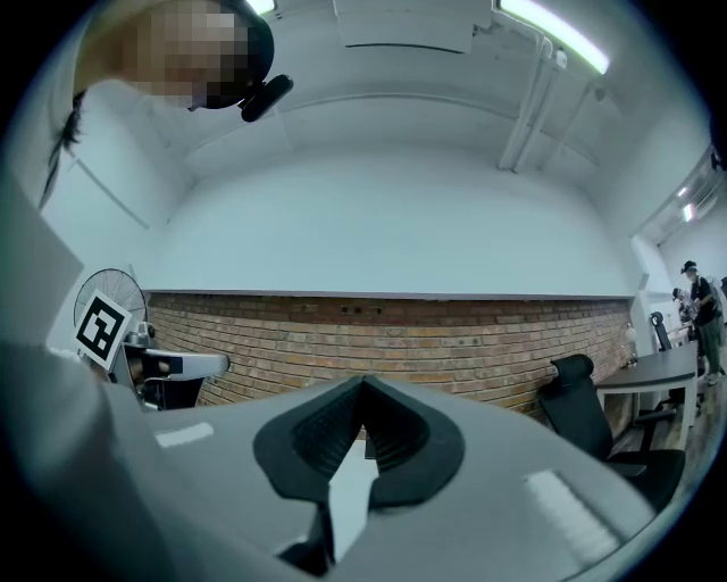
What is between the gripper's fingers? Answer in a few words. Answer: A thin, flat white object
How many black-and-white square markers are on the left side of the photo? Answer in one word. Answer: One
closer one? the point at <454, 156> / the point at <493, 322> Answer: point at <493, 322>
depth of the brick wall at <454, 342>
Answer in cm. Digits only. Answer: 85.8
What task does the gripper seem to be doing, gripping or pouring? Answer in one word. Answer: Gripping
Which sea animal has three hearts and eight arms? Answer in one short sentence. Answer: An octopus has three hearts and eight arms.
